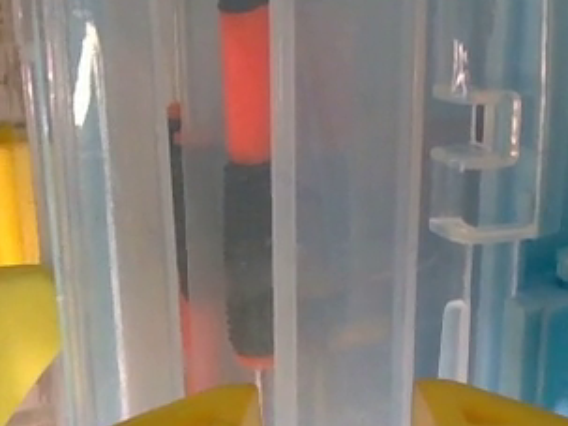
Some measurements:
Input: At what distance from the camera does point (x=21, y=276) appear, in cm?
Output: Roughly 14.9 cm.
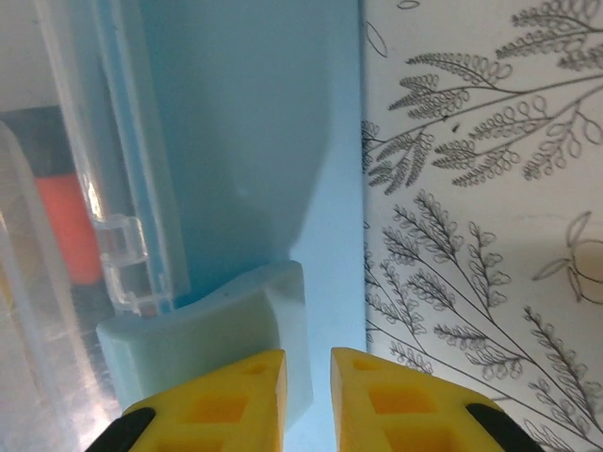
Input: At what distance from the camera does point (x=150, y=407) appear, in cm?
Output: Roughly 6.4 cm.
